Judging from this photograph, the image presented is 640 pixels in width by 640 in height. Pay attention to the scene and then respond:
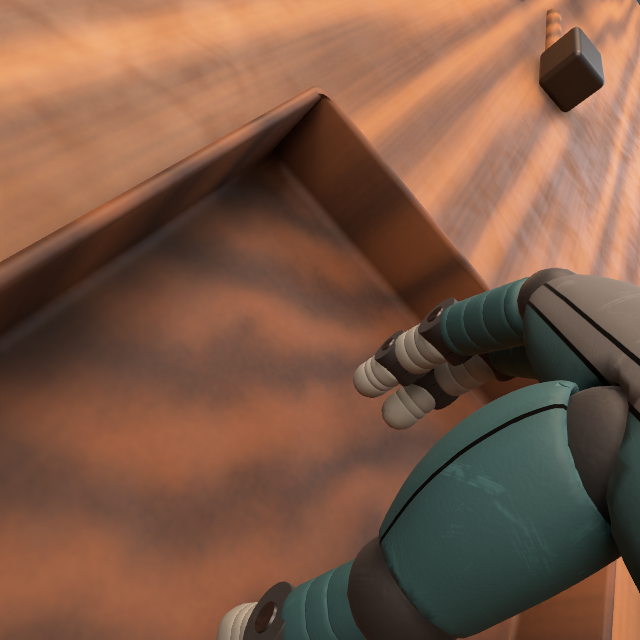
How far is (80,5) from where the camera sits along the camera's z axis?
0.690 ft

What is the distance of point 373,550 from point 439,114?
33.9cm

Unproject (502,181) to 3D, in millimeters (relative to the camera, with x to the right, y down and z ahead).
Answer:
(126, -95, 394)

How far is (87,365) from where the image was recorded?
0.495 feet

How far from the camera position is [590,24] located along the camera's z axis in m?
0.881

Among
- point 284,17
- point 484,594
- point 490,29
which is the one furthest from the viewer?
point 490,29

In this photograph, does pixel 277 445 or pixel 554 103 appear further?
pixel 554 103

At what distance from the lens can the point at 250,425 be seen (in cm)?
17.5

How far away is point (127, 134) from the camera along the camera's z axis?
198mm

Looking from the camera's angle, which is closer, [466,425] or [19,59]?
[466,425]

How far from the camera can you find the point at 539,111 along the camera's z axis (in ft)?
1.702

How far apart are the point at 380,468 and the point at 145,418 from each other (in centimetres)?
8.7

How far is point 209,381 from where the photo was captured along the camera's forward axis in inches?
6.79

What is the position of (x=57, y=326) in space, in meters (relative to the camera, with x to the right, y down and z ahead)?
(-0.069, 0.002, 0.150)

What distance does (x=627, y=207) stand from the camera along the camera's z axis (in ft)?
1.871

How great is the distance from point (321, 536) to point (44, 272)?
0.110 meters

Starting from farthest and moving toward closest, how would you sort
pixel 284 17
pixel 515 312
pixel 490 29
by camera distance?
pixel 490 29 > pixel 284 17 > pixel 515 312

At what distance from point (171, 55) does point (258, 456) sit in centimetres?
16.4

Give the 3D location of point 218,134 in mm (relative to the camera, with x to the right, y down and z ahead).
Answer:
(-41, -74, 228)

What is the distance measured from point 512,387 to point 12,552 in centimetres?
19.8

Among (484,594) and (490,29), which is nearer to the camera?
(484,594)

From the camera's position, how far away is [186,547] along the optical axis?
147mm

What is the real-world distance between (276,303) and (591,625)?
5.92 inches
